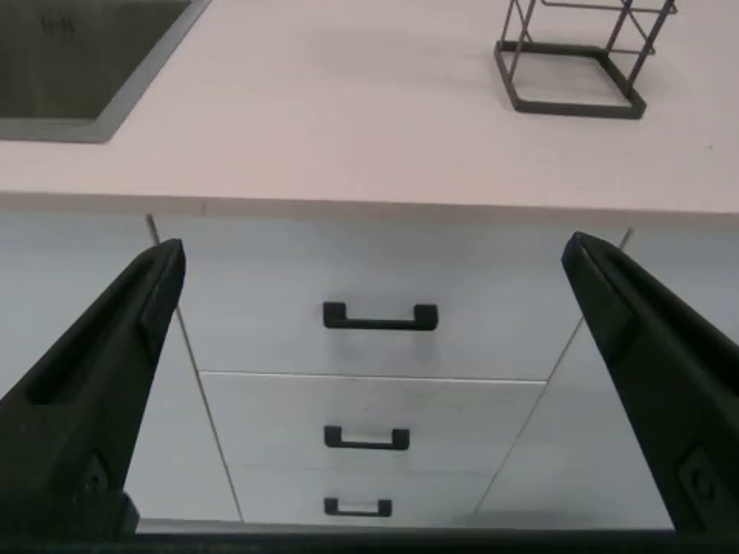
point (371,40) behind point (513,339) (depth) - 4 inches
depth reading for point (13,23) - 26 inches
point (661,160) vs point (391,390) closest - point (661,160)
